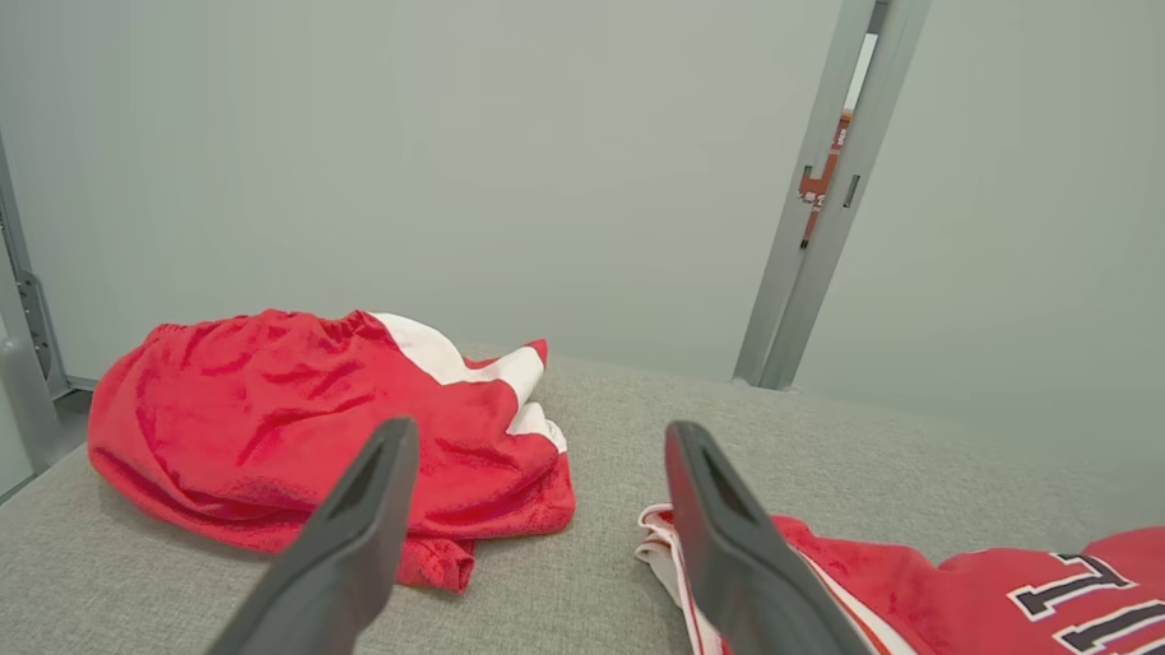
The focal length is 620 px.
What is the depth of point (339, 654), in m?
0.075
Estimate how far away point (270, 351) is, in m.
0.357
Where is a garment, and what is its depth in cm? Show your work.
Pixel: (241, 405)
Endpoints: (94, 397), (570, 478)
Size in the image = sqrt((570 - 94)**2 + (478 - 397)**2) = 483 px
Actual size ~ 25.4 cm
Depth = focal length * actual size / size in the image = 620 * 25.4 / 483 = 32.6 cm
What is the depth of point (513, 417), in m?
0.315
